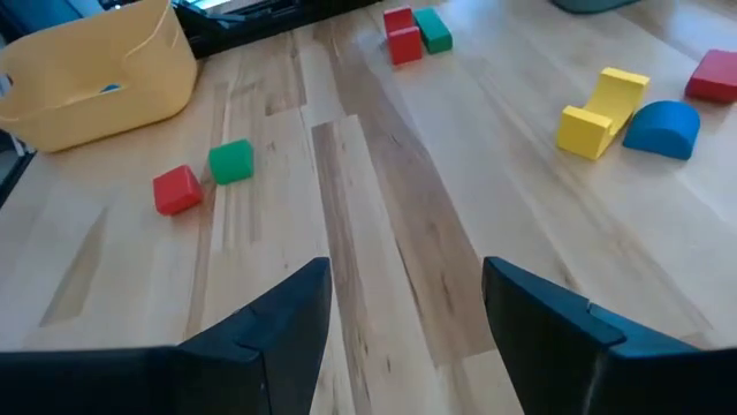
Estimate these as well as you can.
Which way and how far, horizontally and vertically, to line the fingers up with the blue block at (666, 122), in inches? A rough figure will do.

7in to the right and 1in up should do it.

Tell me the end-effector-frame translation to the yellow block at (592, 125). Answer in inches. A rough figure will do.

In the end effector's own frame, reaching the yellow block at (592, 125) takes a move of 5in to the right, 1in up and 6in forward.

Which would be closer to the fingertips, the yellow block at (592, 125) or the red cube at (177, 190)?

Closest is the yellow block.

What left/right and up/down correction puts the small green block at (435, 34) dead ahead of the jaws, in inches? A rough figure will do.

2in to the right and 3in up, roughly.

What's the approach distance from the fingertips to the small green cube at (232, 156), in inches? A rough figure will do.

The small green cube at (232, 156) is 8in ahead.

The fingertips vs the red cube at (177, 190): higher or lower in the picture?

The fingertips are lower in the picture.

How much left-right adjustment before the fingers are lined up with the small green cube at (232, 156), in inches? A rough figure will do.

Maybe 5in to the left.

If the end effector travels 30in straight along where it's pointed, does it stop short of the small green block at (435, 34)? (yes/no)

No.

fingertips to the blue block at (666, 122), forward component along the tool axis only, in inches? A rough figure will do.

Looks like 6in.

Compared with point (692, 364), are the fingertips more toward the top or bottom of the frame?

The fingertips are nearer the top of the frame than point (692, 364).

